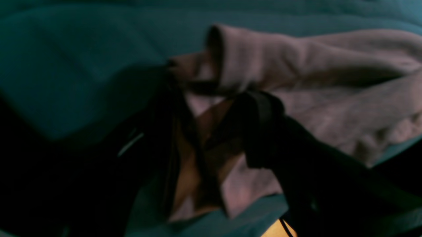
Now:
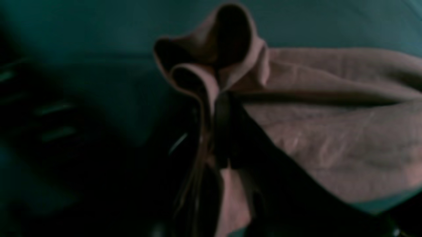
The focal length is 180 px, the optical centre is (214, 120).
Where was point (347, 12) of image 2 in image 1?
out of view
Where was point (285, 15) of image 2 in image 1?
out of view
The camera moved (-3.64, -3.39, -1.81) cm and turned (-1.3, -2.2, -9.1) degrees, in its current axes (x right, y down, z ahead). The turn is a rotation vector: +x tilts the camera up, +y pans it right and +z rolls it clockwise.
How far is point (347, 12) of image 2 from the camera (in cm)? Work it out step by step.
Same point in image 1: out of view, so can't triangulate
Depth by eye ≈ 12.8 cm
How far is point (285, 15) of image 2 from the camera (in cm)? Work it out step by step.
Same point in image 1: out of view, so can't triangulate
Depth by eye ≈ 11.7 cm
